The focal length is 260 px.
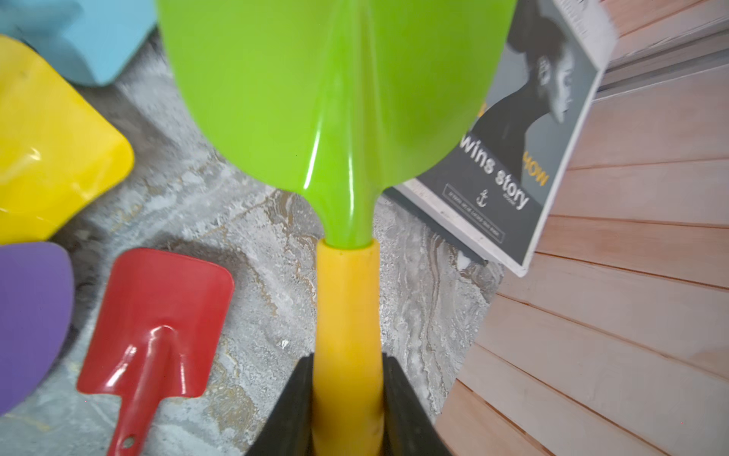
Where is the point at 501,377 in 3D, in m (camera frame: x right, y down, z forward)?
(0.175, 0.164, 0.294)

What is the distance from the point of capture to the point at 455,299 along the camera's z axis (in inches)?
10.68

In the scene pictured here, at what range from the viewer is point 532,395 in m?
0.27

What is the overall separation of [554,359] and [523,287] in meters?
0.08

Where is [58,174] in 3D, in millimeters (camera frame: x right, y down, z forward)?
(-149, -24, 130)

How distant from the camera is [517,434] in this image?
0.26 m

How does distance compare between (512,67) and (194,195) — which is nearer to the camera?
(194,195)

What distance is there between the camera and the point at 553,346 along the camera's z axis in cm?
27.4

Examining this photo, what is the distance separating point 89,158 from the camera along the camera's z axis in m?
0.13

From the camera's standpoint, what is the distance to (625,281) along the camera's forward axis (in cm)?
25.6

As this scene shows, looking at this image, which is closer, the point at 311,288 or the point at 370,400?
the point at 370,400

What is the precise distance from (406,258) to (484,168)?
99 millimetres

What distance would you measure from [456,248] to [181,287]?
242 mm

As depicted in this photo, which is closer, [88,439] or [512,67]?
[88,439]

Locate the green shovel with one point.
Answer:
[335, 98]

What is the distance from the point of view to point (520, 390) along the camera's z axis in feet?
0.90

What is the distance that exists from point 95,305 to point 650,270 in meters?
0.46

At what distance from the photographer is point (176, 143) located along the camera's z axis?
0.16m
